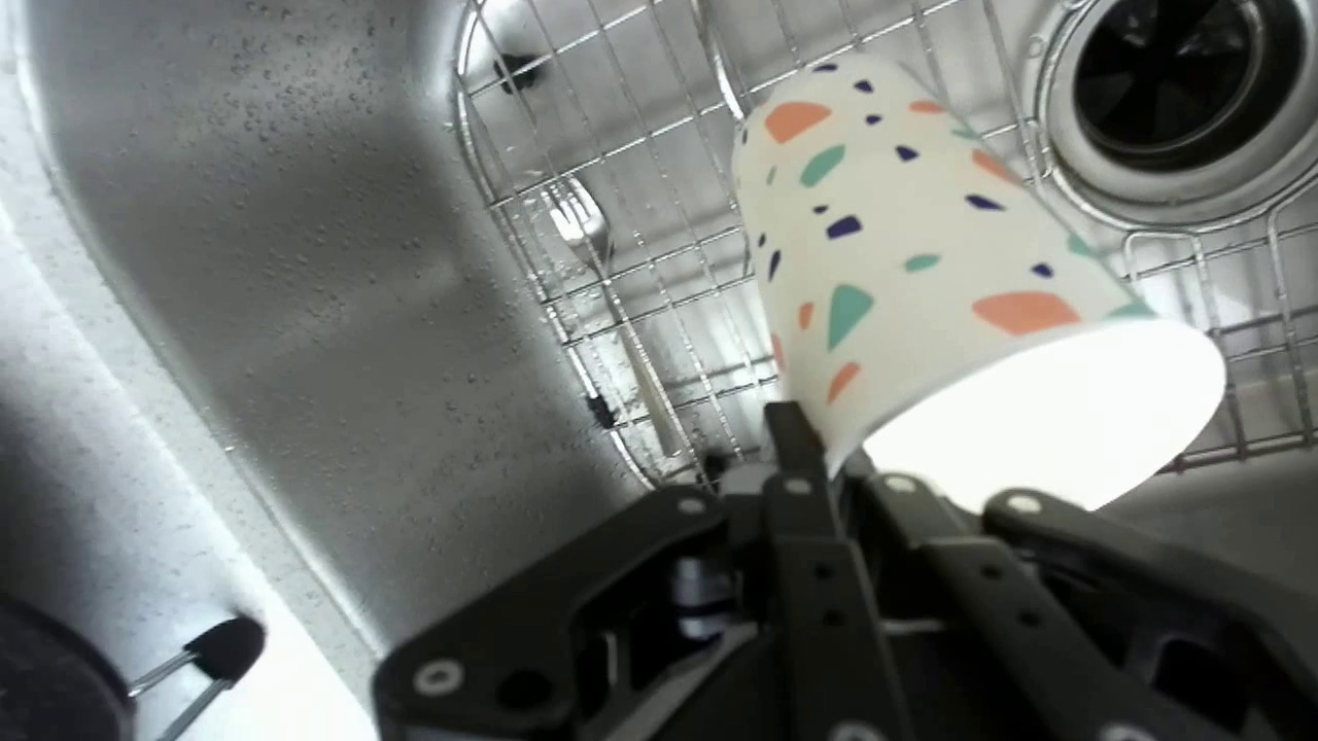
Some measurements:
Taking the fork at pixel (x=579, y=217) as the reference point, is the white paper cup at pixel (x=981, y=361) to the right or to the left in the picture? right
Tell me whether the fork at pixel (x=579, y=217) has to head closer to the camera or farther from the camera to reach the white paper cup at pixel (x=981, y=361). closer
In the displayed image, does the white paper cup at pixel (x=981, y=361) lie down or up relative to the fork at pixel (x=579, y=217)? down
